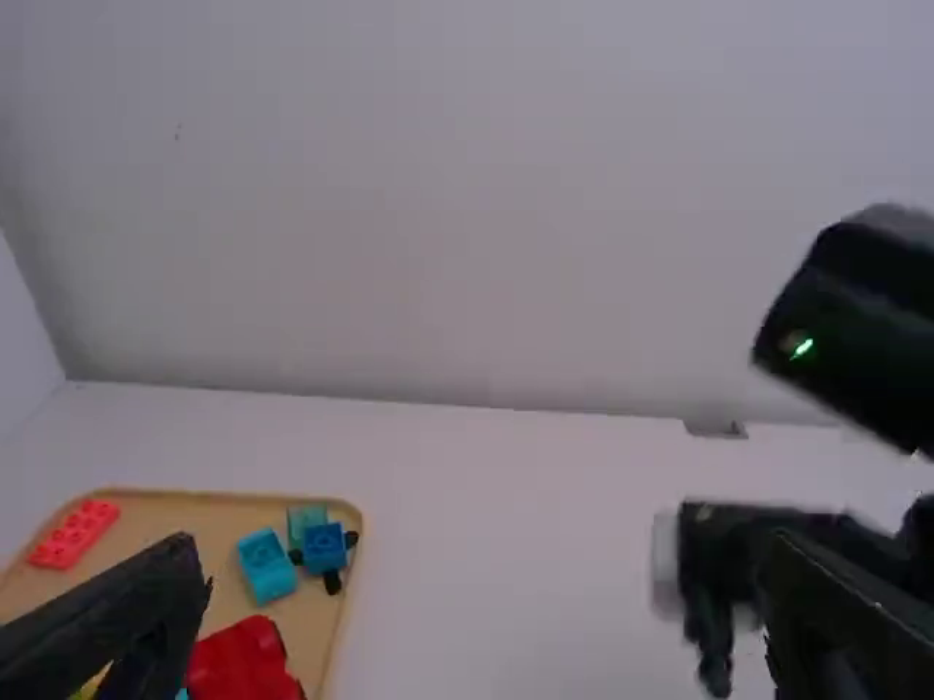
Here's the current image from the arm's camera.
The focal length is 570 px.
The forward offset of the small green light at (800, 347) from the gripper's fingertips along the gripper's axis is 10.8 centimeters.
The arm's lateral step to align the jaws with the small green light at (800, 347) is 11.1 centimeters right.
